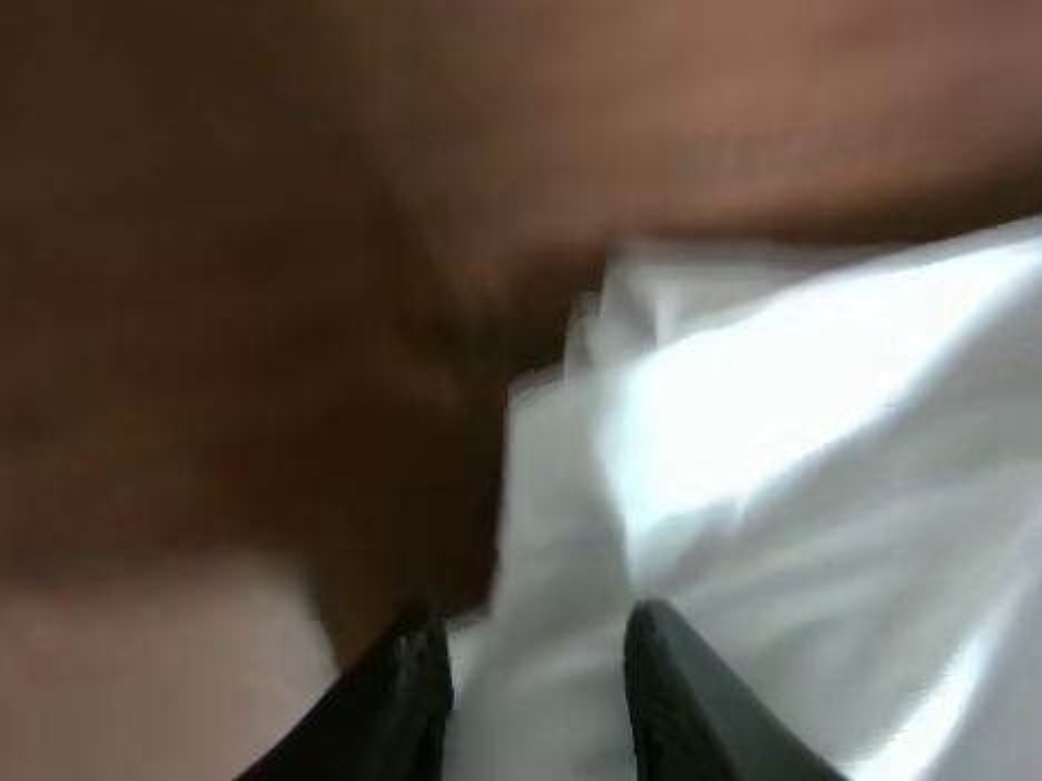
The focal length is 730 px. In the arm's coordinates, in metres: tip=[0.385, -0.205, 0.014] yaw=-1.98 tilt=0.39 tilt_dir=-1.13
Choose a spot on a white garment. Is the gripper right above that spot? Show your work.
White garment: at (902, 459)
Spot straight below the gripper: (506, 585)
Error right in the image ≈ 0.065 m
Error up in the image ≈ 0.017 m
Image right, in the arm's axes = (cos(yaw), sin(yaw)) = (cos(-1.98), sin(-1.98)) = (-0.398, -0.917)
Image up, in the arm's axes = (-sin(yaw), cos(yaw)) = (0.917, -0.398)
Move = error right × image right + error up × image up = 0.065 × (-0.398, -0.917) + 0.017 × (0.917, -0.398) = (-0.010, -0.066) m
Goal = tip + move = (0.385, -0.205) + (-0.010, -0.066) = (0.375, -0.271) m
Length of the move = √((-0.010)² + (-0.066)²) = 0.067 m
Lined up (within 0.02 m)? 0.067 ≥ 0.02, so no
